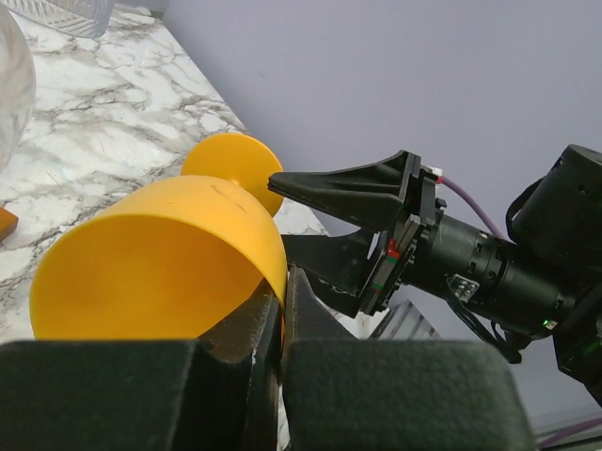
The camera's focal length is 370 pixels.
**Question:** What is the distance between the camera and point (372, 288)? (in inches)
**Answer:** Around 9.4 in

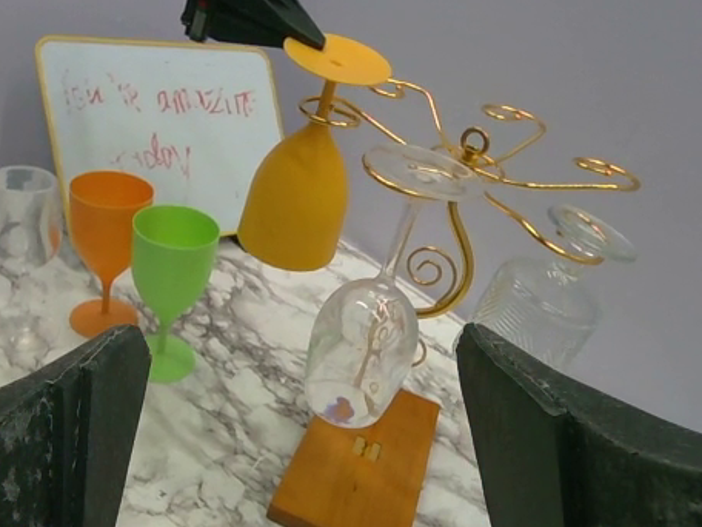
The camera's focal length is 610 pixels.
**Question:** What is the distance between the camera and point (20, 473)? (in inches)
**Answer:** Around 3.4 in

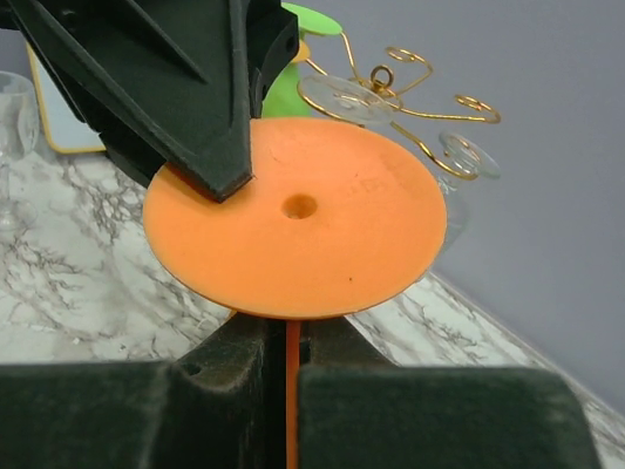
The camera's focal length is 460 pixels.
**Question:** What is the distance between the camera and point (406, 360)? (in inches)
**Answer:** Around 24.7 in

